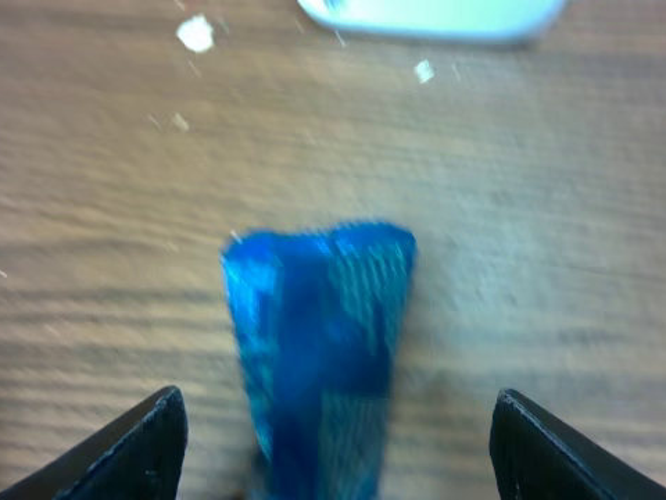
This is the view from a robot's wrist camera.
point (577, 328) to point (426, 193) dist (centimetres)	6.6
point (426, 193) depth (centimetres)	15.7
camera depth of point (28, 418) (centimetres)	16.4
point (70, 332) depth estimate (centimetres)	16.7
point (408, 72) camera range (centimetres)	16.5
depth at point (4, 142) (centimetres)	18.3
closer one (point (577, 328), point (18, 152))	point (577, 328)
